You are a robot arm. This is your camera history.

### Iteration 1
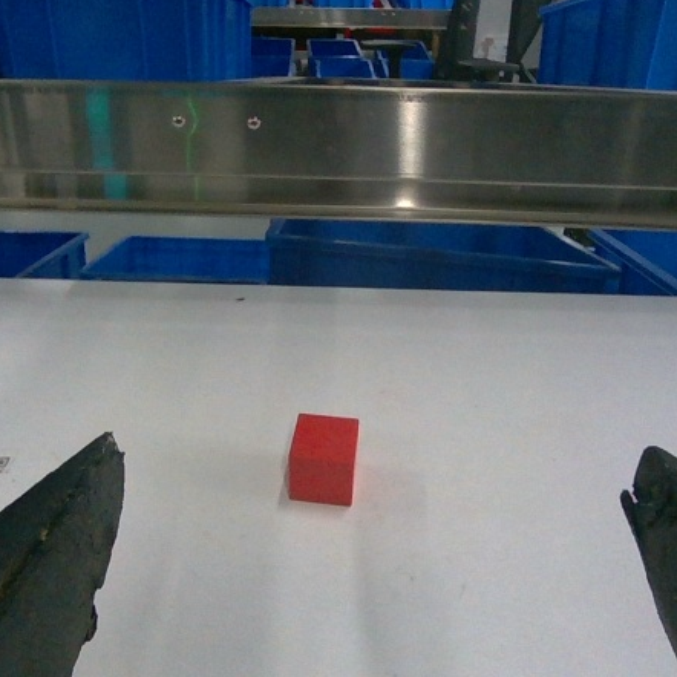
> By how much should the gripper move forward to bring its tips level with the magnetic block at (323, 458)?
16.9 centimeters

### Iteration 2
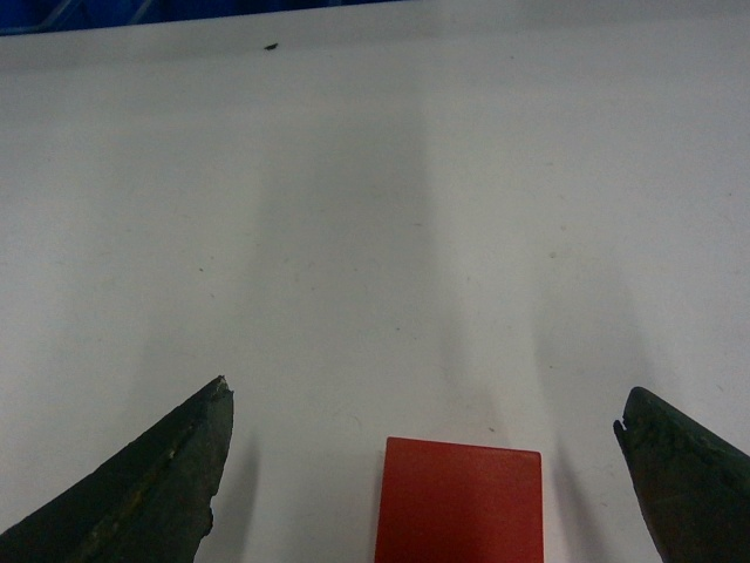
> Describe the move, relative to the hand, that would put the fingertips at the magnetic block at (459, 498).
Right 0.7 centimeters; down 1.8 centimeters; back 1.1 centimeters
